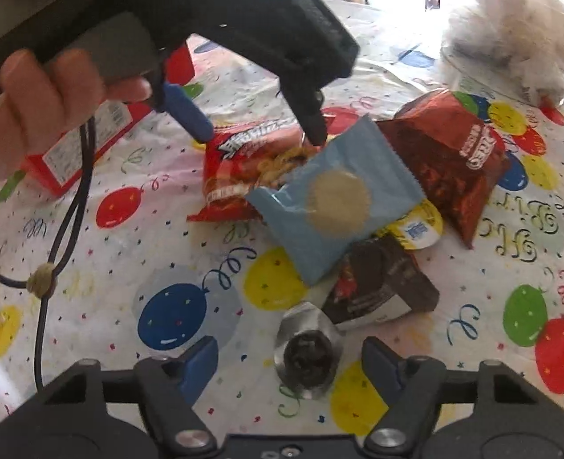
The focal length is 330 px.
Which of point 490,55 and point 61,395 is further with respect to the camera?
point 490,55

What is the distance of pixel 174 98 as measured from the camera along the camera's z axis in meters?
0.19

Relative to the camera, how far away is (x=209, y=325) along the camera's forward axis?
0.17 metres

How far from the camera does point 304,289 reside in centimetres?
18.2

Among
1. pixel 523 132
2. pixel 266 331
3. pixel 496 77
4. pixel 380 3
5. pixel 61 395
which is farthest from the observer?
pixel 380 3

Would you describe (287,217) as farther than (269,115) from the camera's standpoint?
No

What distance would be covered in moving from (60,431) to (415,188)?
193mm

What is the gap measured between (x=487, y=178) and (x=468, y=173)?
0.01 meters

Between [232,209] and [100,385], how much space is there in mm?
139

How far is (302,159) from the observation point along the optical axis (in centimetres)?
18.9

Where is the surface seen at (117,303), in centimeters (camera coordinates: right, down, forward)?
(-10.5, 4.4, 18.8)

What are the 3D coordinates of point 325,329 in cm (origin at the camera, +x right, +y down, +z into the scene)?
(2.2, 5.0, 16.0)

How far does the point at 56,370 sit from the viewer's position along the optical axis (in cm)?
16.3

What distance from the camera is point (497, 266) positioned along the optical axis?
176 millimetres

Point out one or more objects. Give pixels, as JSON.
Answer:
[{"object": "clear-wrapped candy", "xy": [306, 350]}]

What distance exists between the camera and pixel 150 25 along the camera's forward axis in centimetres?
11.1

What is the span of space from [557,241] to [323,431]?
0.683 ft

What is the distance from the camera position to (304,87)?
15.0 cm
